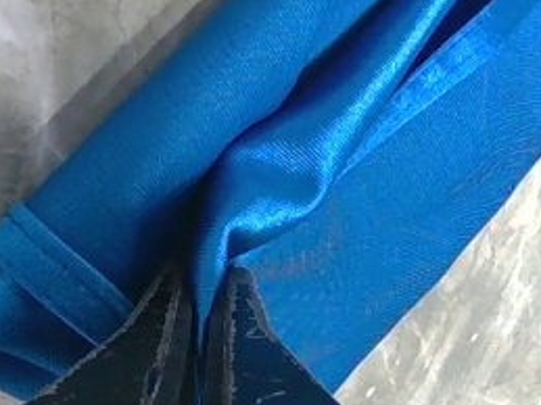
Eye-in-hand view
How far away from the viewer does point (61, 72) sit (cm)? 12.4 centimetres.
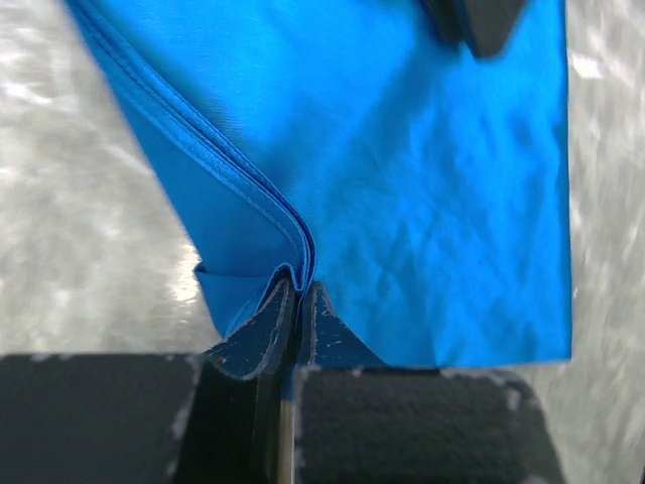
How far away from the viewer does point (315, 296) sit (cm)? 12.5 centimetres.
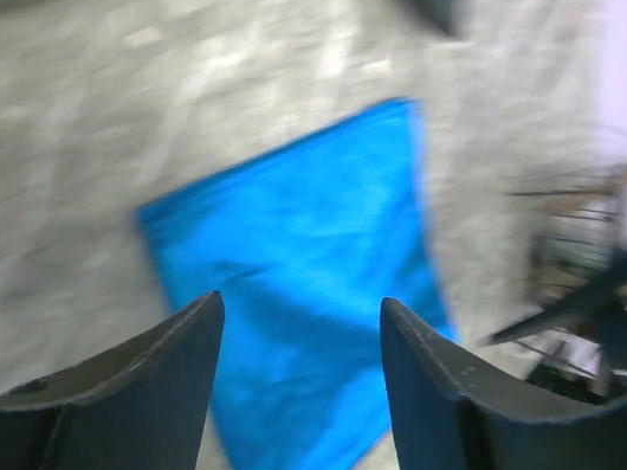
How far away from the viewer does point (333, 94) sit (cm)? 30.5 centimetres.
